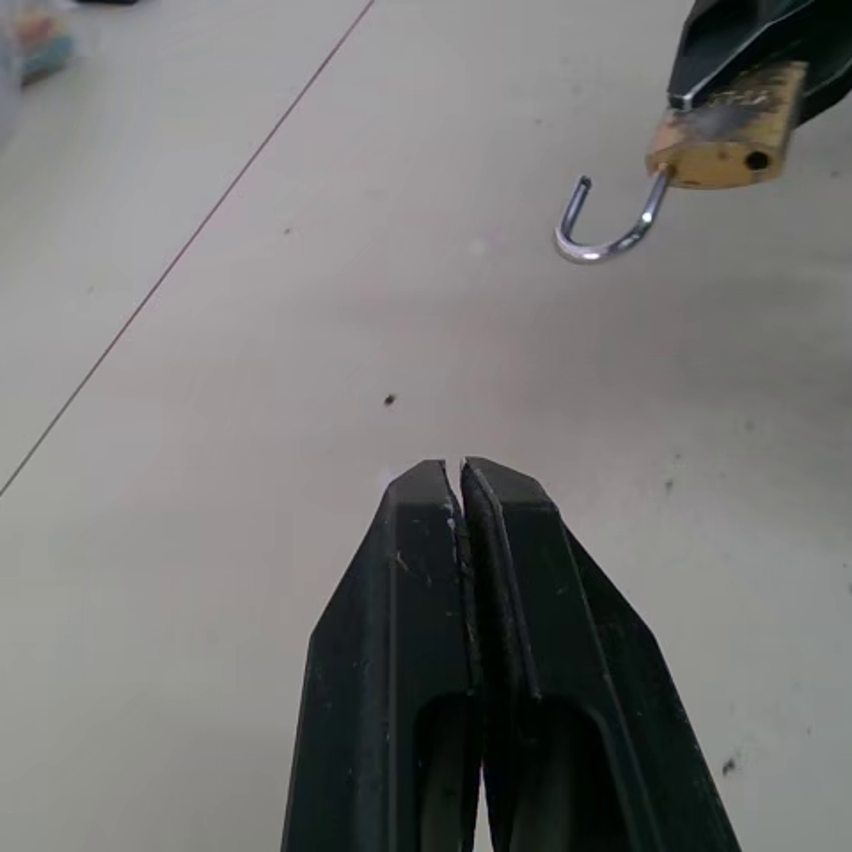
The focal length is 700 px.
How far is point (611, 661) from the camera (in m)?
0.062
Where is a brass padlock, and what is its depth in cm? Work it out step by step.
Pixel: (726, 142)
Endpoints: (721, 91), (742, 186)
Size in pixels = √((742 − 721)² + (186 − 91)²) = 97 px
Real size ≈ 1.8 cm
Distance = focal length × real size / size in pixels = 700 × 1.8 / 97 = 13.0 cm
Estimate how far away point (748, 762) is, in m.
0.128
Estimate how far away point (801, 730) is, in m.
0.131
